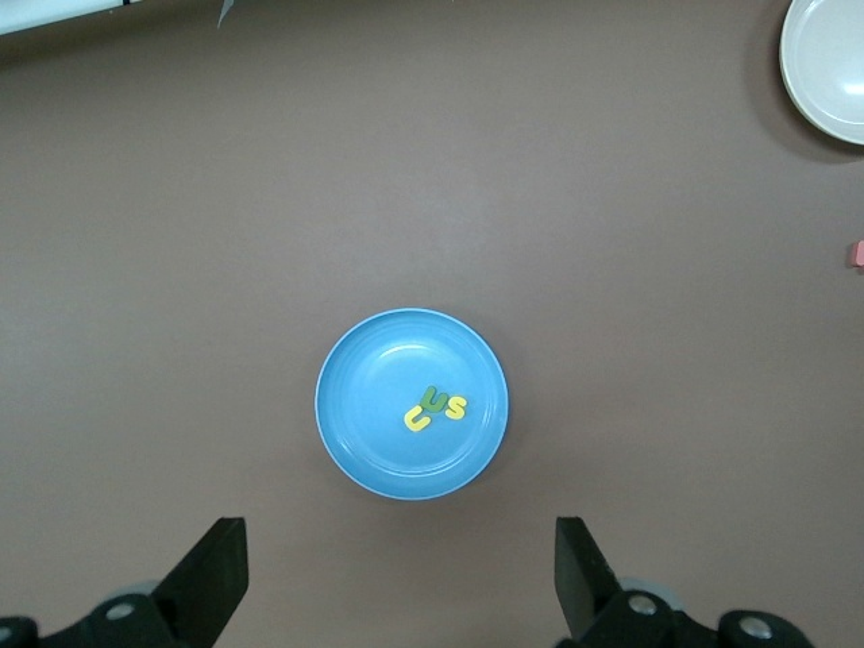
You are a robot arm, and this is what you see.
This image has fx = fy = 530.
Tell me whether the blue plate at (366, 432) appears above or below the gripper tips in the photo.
above

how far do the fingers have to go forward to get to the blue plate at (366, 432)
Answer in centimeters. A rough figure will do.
38

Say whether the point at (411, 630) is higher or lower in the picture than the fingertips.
lower

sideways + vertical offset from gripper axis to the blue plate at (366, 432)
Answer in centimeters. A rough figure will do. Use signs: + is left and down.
6, 8

